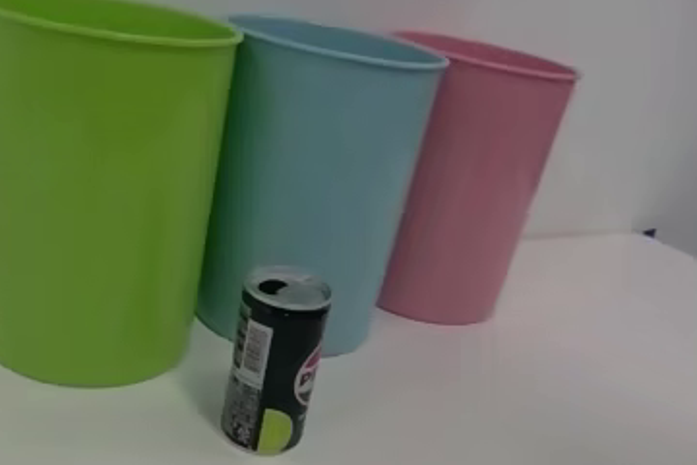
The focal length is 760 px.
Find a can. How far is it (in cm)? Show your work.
Pixel: (275, 359)
Edge pixels: (255, 452), (291, 272)
Size in the image = √((291 − 255)² + (452 − 272)²) = 184 px
Actual size ≈ 11.1 cm
Distance from the camera = focal length × actual size / size in the image = 760 × 11.1 / 184 = 45.8 cm
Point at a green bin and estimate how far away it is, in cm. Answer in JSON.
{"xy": [93, 185], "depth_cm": 42.9}
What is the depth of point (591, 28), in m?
0.806
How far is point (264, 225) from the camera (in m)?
0.533
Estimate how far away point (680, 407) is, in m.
0.604
